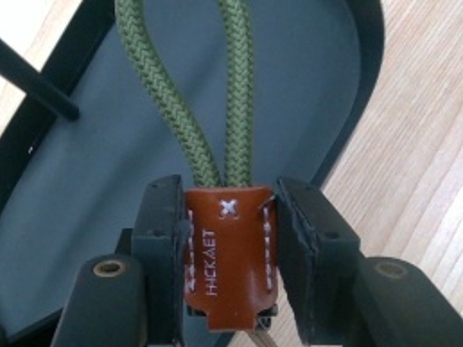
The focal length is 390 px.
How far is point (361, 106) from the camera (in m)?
0.22
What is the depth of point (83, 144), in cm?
23.0
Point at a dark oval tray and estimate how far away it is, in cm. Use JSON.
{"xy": [49, 207], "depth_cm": 23.0}
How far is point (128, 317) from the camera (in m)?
0.06
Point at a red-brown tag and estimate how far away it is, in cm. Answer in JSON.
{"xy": [232, 288], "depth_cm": 10.2}
